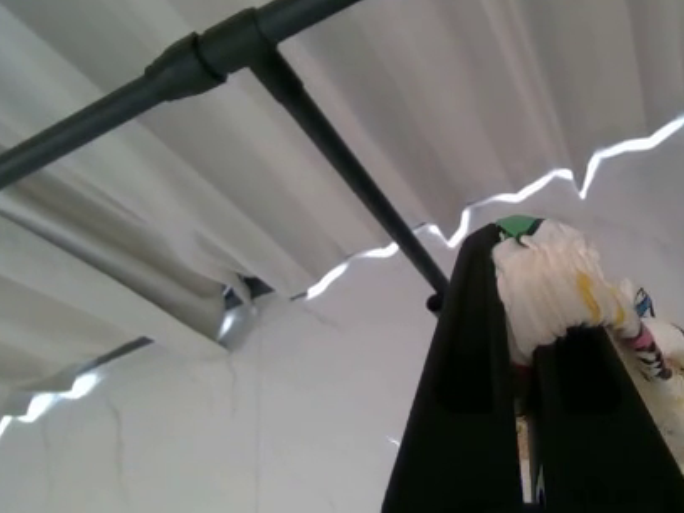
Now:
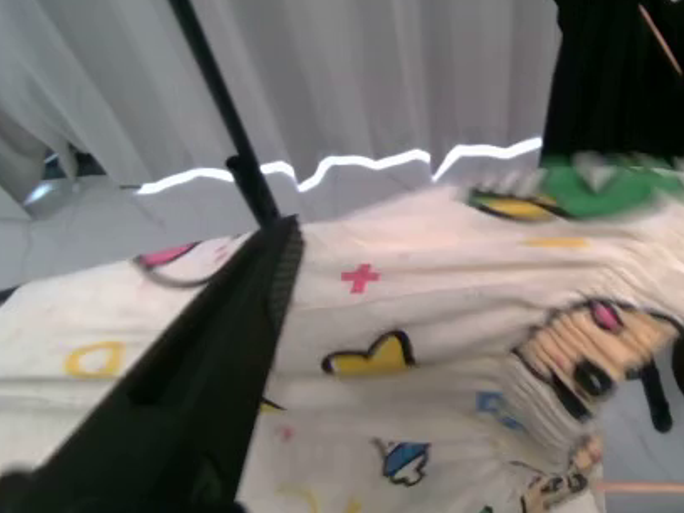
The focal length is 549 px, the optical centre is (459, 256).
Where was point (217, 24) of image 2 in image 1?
[335, 124]
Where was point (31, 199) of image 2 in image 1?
[221, 333]
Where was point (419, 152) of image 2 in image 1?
[557, 170]
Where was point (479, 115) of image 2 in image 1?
[612, 111]
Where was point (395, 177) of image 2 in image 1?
[540, 202]
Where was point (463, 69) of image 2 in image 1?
[584, 73]
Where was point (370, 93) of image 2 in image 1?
[494, 132]
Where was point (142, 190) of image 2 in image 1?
[309, 296]
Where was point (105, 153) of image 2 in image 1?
[268, 272]
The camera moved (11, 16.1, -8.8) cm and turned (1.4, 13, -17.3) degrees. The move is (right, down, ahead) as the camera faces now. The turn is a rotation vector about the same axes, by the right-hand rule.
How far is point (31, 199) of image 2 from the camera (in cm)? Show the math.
Same point in image 1: (221, 333)
Lens distortion: too large to triangulate
Depth ≈ 164.0 cm
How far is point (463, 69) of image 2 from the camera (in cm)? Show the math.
Same point in image 1: (584, 73)
Lens distortion: small
Without the rotation = (584, 73) rotated by (-1.4, -13, 17.3) degrees = (503, 119)
Parallax in y = 119 - 69 = 50 px
Pixels from centre = 119 - 256 = -137 px
Depth = (focal length × move down - pixels from centre × move ahead) / parallax = (549 × 16.1 - (-137) × (-8.8)) / 50 = (8838.9 - 1205.6) / 50 = 7633.3 / 50 = 152.7 cm
